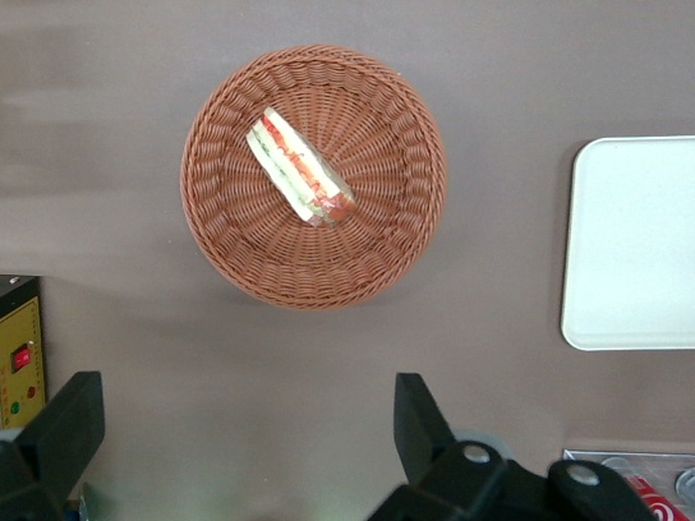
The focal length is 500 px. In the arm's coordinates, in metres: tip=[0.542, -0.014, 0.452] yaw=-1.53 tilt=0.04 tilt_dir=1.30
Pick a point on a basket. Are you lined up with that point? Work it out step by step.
Basket: at (224, 215)
Spot straight below the gripper: (292, 209)
Offset right in the picture: about -0.081 m
Offset up in the picture: about -0.006 m
Picture right, in the arm's axes = (cos(yaw), sin(yaw)) = (cos(-1.53), sin(-1.53)) = (0.041, -0.999)
Picture up, in the arm's axes = (-sin(yaw), cos(yaw)) = (0.999, 0.041)
Move = offset right * picture right + offset up * picture up = -0.081 * (0.041, -0.999) + (-0.006) * (0.999, 0.041) = (-0.009, 0.081) m
Target = tip + move = (0.542, -0.014) + (-0.009, 0.081) = (0.533, 0.067) m
Distance to move = sqrt((-0.009)^2 + 0.081^2) = 0.081 m
Lined up (within 0.02 m)? 0.081 >= 0.02, so no
